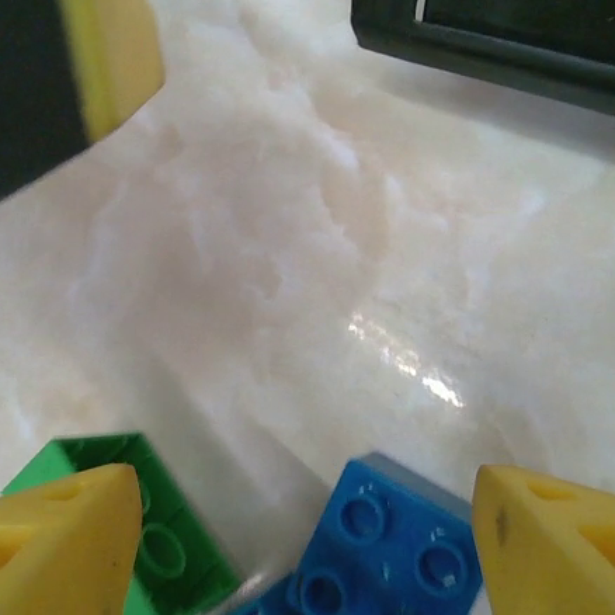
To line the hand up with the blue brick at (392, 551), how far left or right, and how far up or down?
Right: 0.016 meters and down: 0.018 meters.
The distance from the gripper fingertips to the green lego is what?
Roughly 0.053 meters.
